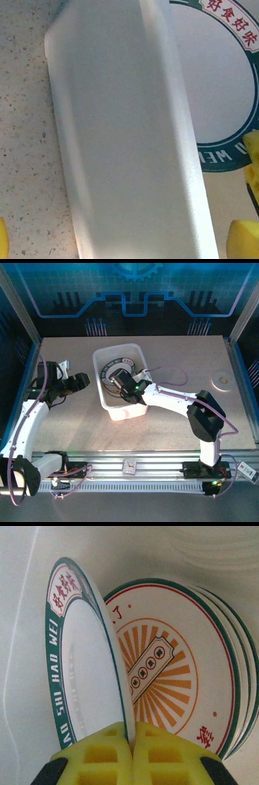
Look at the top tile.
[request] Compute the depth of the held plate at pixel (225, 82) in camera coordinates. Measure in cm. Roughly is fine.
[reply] Its depth is about 28cm.
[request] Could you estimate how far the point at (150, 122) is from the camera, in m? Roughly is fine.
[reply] It's roughly 0.16m from the lens.
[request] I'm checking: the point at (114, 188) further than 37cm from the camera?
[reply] nope
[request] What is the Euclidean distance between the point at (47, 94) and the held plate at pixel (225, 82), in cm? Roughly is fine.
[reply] It's about 17cm.
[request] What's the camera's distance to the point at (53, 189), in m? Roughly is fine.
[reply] Looks like 0.29m.
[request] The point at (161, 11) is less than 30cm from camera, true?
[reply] yep
